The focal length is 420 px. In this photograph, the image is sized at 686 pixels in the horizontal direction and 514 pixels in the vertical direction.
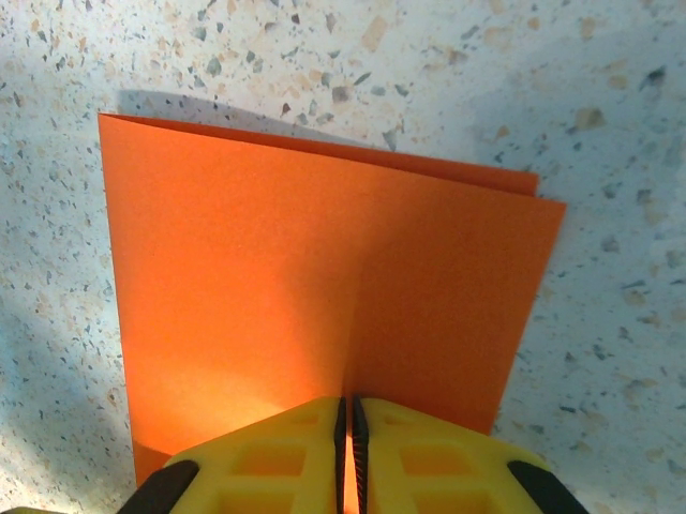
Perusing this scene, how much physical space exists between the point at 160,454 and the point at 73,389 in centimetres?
4.2

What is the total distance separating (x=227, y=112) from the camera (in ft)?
0.286

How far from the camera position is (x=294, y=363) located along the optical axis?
0.096 m

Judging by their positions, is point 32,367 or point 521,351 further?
point 32,367

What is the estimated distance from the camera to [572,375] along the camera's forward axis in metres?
0.072

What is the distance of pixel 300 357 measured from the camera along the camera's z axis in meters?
0.095

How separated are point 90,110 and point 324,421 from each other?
0.093m

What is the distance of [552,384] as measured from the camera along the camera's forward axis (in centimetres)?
7.4

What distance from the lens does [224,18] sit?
0.082 m

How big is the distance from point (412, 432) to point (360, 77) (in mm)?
62

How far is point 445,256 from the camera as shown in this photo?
7.4 cm

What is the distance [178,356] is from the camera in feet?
0.364

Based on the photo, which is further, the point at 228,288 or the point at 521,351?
the point at 228,288

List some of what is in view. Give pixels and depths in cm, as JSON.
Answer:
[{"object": "sheet", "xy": [323, 269], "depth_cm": 8.5}]

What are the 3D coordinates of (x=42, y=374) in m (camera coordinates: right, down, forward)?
(-0.107, 0.040, 0.147)

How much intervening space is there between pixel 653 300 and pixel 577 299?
0.034 ft

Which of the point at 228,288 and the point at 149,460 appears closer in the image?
the point at 228,288

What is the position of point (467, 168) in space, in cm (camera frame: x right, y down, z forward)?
(2.1, -1.5, 7.0)
